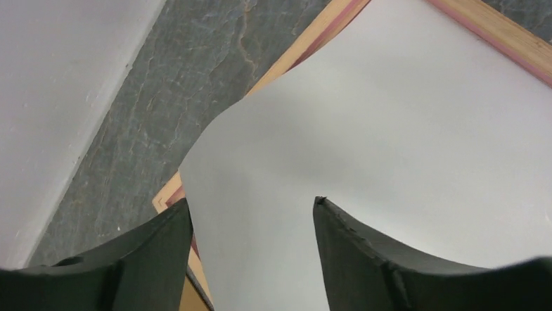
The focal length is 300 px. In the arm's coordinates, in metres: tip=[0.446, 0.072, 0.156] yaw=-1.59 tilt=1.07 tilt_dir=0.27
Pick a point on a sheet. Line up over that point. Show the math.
Sheet: at (401, 128)
Going straight down, the gripper lands at: (328, 203)
Offset right in the image ≈ 0.063 m
Offset up in the image ≈ 0.061 m
Image right, in the arm's axes = (cos(yaw), sin(yaw)) = (cos(-1.59), sin(-1.59)) = (-0.019, -1.000)
Image up, in the arm's axes = (-sin(yaw), cos(yaw)) = (1.000, -0.019)
Move = offset right × image right + offset up × image up = 0.063 × (-0.019, -1.000) + 0.061 × (1.000, -0.019) = (0.060, -0.064) m
Target = tip + move = (0.446, 0.072) + (0.060, -0.064) = (0.506, 0.008) m
Distance to move = √(0.060² + (-0.064)²) = 0.088 m
Already lined up (within 0.02 m)? 0.088 ≥ 0.02, so no
